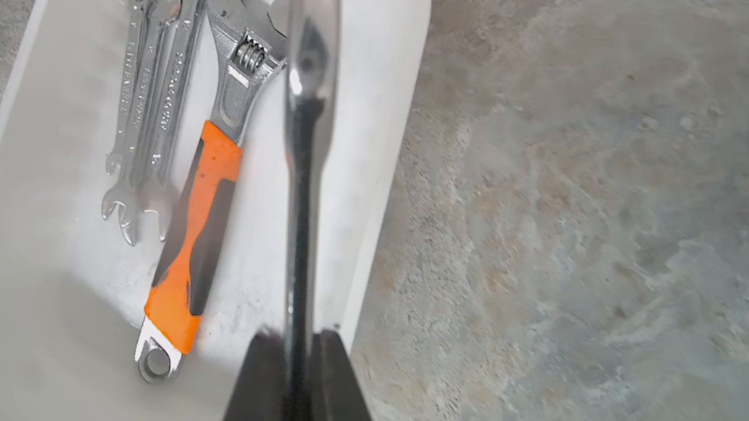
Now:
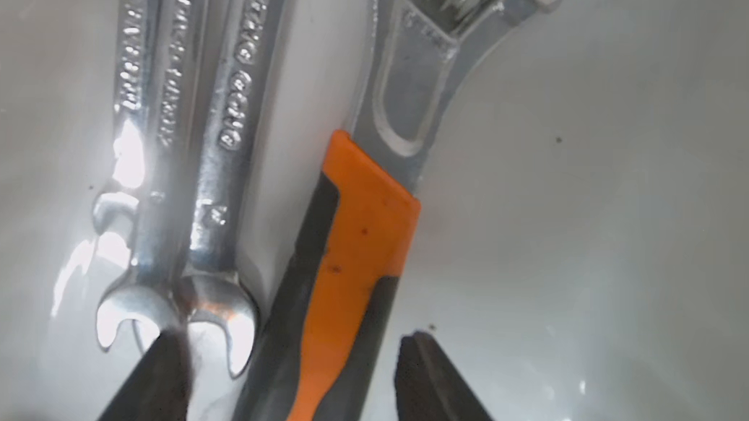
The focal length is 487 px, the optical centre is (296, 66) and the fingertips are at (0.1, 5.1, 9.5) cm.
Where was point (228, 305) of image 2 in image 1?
[160, 207]
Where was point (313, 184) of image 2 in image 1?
[197, 142]
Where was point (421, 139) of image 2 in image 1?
[240, 120]
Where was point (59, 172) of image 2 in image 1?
[93, 145]
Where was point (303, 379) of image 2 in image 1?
[188, 230]
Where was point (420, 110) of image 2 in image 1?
[238, 108]
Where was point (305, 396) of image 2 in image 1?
[188, 239]
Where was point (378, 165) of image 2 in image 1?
[222, 131]
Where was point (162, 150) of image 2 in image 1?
[135, 129]
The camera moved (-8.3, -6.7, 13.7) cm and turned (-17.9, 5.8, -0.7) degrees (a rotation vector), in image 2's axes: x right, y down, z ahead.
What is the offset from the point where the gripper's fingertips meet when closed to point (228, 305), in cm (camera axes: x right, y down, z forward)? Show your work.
Match in image 1: (160, 207)
Lens distortion: small
Corrected for the turn = (160, 207) rotated by (17.9, -5.8, 0.7) degrees = (111, 51)
Parallax in y = 51 − 305 = -254 px
Pixels from centre = 51 − 66 = -15 px
Depth = (focal length × move down − pixels from centre × move ahead) / parallax = (487 × (-6.7) − (-15) × 13.7) / (-254) = (-3262.9 − (-205.5)) / (-254) = -3057.4 / (-254) = 12.0 cm
Right of the camera ≈ -1.7 cm
Down from the camera ≈ 5.5 cm
Offset = (right, down, depth) − fingertips = (-1.7, 5.5, 12.0) − (0.1, 5.1, 9.5) = (-1.8, 0.4, 2.5) cm
Would the fingertips close on that exact spot? no
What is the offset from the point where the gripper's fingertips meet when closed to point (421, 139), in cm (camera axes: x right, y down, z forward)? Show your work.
Match in image 1: (240, 120)
Lens distortion: small
Corrected for the turn = (240, 120) rotated by (17.9, -5.8, 0.7) degrees = (188, -35)
Parallax in x = 188 − 421 = -233 px
Pixels from centre = 188 − 296 = -108 px
Depth = (focal length × move right − pixels from centre × move ahead) / parallax = (487 × (-8.3) − (-108) × 13.7) / (-233) = (-4042.1 − (-1479.6)) / (-233) = -2562.5 / (-233) = 11.0 cm
Right of the camera ≈ 2.8 cm
Down from the camera ≈ 1.5 cm
Offset = (right, down, depth) − fingertips = (2.8, 1.5, 11.0) − (0.1, 5.1, 9.5) = (2.7, -3.6, 1.5) cm
Would the fingertips close on that exact spot? no
